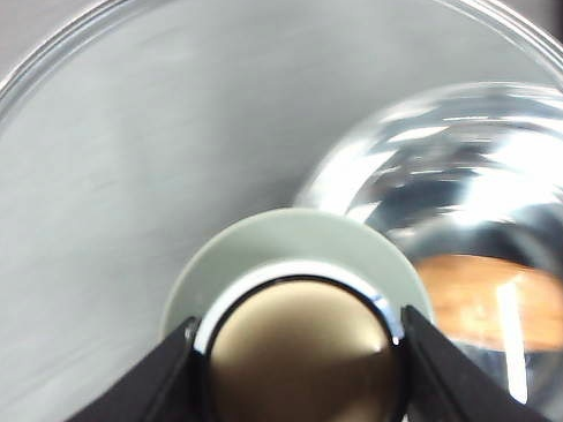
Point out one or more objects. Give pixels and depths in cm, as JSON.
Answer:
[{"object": "potato", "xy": [496, 298], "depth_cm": 29.0}]

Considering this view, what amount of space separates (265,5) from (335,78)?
9.2 centimetres

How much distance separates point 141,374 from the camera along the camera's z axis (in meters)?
0.087

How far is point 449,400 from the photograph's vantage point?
0.251ft

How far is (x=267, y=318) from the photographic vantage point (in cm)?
10.4

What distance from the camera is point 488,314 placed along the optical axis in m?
0.292

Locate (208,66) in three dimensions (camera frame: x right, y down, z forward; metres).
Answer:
(-0.063, -0.125, 0.452)

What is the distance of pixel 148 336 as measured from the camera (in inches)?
16.44

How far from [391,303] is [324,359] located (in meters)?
0.028

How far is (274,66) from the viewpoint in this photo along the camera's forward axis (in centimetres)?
44.6

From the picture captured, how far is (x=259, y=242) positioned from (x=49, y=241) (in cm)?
36.5

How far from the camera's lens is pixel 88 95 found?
0.459 meters

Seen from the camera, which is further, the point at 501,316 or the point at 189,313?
the point at 501,316

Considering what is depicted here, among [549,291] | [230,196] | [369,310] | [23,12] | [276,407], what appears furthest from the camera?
[23,12]

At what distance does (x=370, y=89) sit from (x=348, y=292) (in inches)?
13.82

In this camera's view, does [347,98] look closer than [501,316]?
No

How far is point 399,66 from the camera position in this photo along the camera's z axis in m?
0.436

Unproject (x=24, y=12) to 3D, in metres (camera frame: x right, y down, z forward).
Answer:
(-0.229, -0.178, 0.480)
